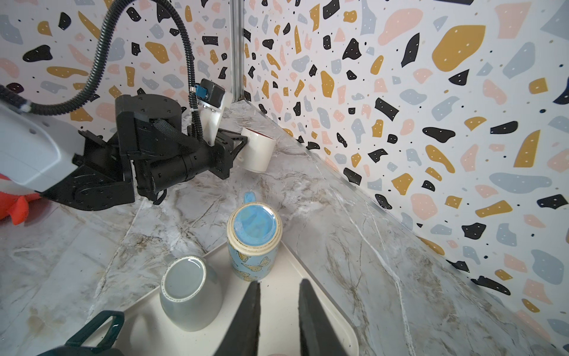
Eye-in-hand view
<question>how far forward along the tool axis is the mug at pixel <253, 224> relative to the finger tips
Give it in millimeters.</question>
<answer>About 177 millimeters</answer>
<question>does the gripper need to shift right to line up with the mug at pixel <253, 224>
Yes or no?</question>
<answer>No</answer>
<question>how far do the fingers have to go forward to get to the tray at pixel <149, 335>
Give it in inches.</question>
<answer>About 4 inches</answer>
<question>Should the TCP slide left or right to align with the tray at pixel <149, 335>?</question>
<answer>Left</answer>
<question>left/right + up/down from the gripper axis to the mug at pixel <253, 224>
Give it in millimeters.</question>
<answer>42 millimeters to the left, 106 millimeters down</answer>
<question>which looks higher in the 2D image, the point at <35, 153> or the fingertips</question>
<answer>The point at <35, 153></answer>
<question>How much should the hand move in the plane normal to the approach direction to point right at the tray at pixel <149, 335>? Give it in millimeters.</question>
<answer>192 millimeters to the left, 233 millimeters down</answer>
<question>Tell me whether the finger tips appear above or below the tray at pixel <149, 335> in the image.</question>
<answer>Above</answer>
